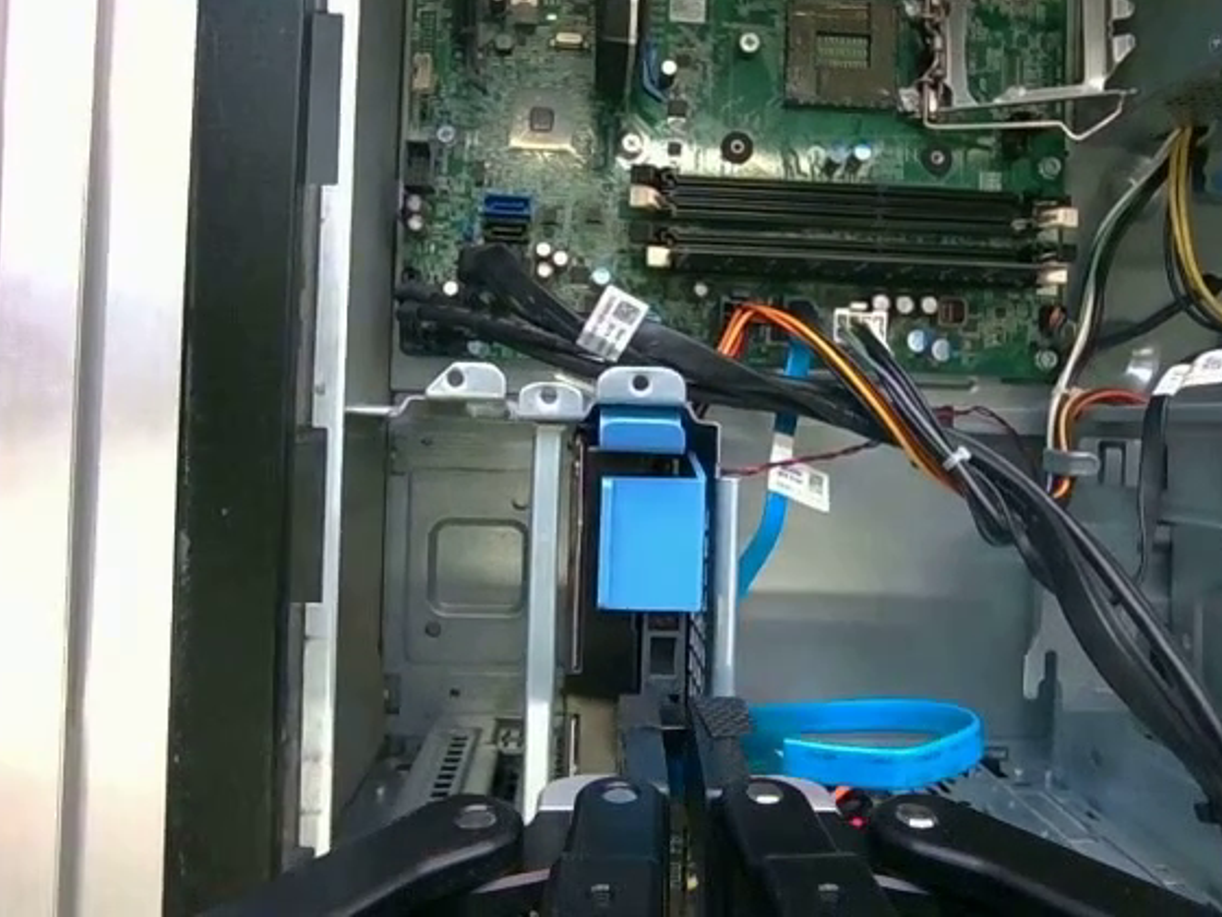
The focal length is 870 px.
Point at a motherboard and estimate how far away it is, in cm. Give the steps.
Location: (666, 64)
Endpoints: (409, 124), (1000, 124)
Apparent span = 1000 - 409 = 591 px
Real span: about 21.6 cm
Depth = focal length * real span / apparent span = 870 * 21.6 / 591 = 31.8 cm
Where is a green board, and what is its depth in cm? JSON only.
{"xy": [721, 1], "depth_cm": 31.6}
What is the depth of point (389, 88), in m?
0.286
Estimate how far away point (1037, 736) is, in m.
0.333
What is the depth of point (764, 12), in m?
0.317
